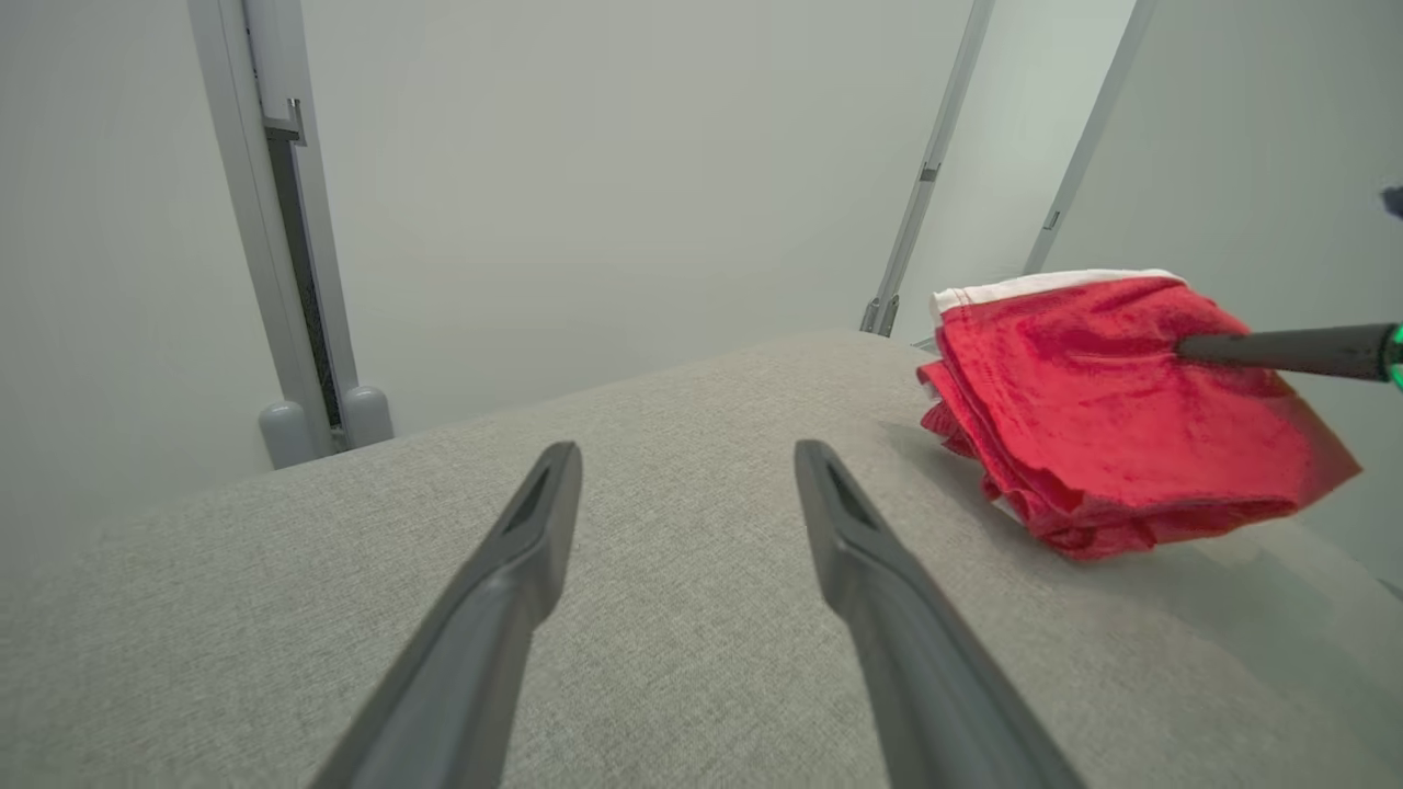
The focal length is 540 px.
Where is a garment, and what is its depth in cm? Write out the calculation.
Position in the image: (1106, 404)
Edge pixels: (1111, 269), (1157, 545)
Span in pixels = √((1157 − 1111)² + (545 − 269)²) = 280 px
True span ≈ 14.8 cm
Depth = focal length × true span ÷ span in pixels = 540 × 14.8 ÷ 280 = 28.5 cm
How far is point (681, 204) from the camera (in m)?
0.699
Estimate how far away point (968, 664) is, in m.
0.060
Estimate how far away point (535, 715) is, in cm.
16.5
